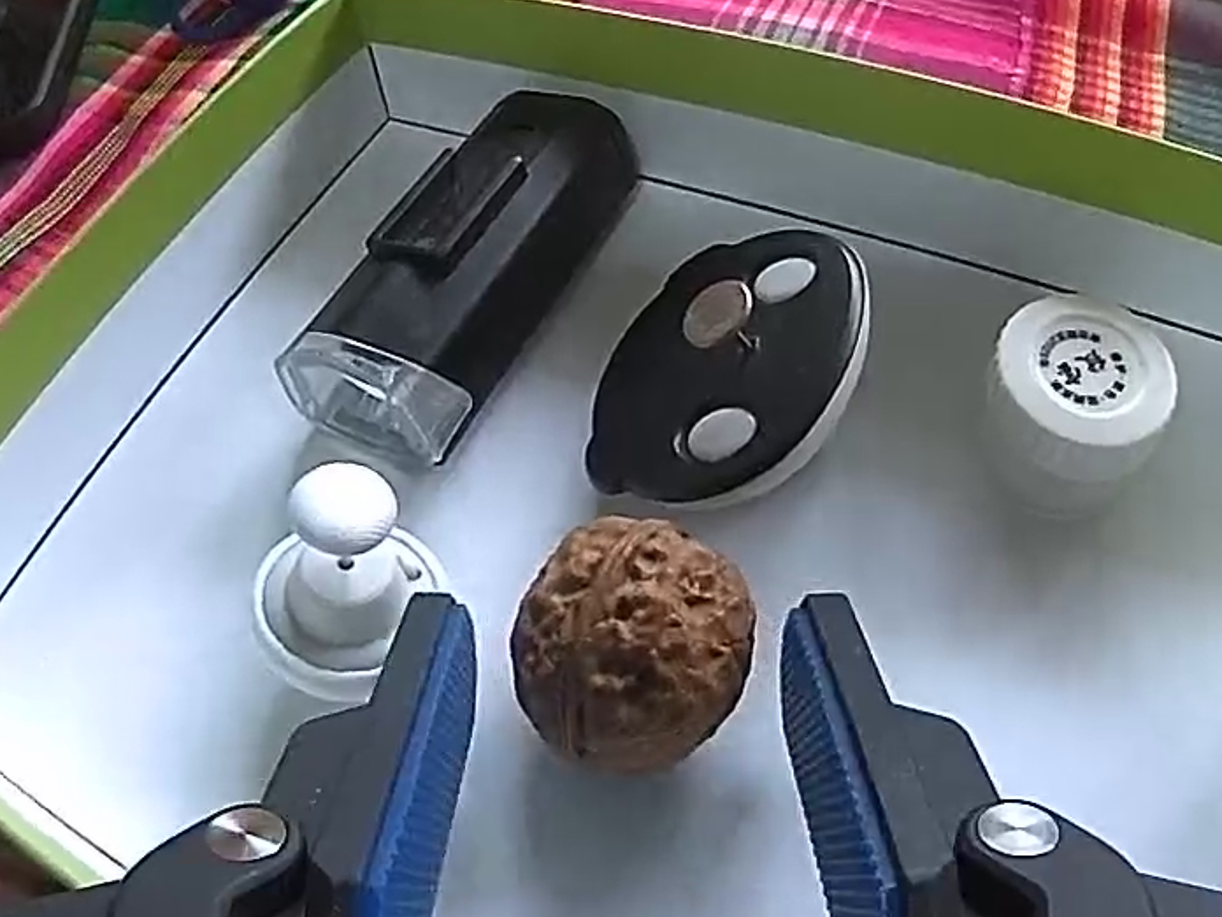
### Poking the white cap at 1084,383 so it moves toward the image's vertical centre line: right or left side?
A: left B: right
B: right

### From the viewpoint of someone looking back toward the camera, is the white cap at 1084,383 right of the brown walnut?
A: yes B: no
B: no

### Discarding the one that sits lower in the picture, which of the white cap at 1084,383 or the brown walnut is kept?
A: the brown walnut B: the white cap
B: the white cap

